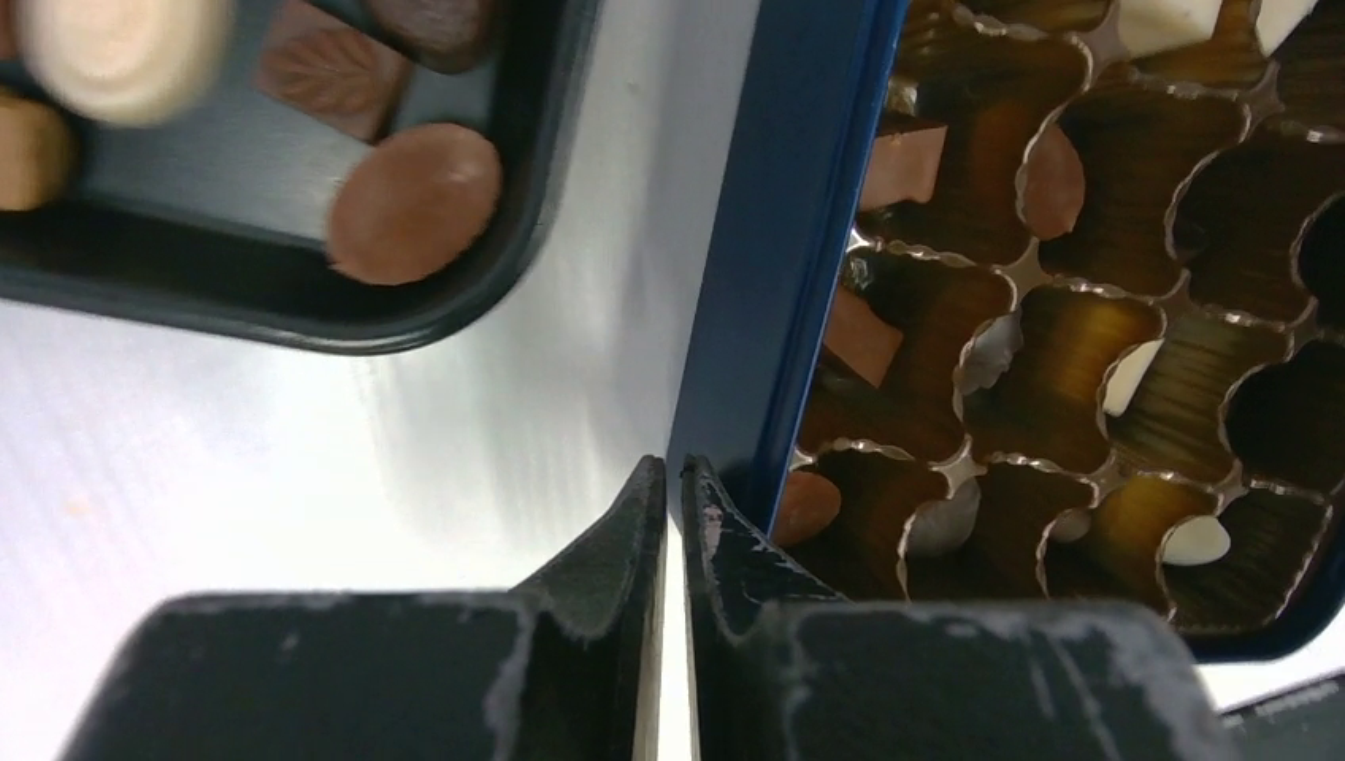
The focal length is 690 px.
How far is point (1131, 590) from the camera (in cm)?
17.9
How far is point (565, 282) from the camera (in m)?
0.163
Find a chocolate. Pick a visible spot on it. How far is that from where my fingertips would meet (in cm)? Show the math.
Where the fingertips would meet: at (674, 468), depth ~ 14.9 cm
Chocolate: at (413, 206), depth ~ 13.2 cm
Ahead = object depth - fingertip depth = 13.2 - 14.9 = -1.7 cm
Right of the fingertips ~ -5.0 cm
Down from the fingertips ~ -5.3 cm
Total distance = sqrt(ahead**2 + right**2 + down**2) = sqrt((-1.7)**2 + (-5.0)**2 + (-5.3)**2) = 7.5 cm
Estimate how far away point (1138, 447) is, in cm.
17.7
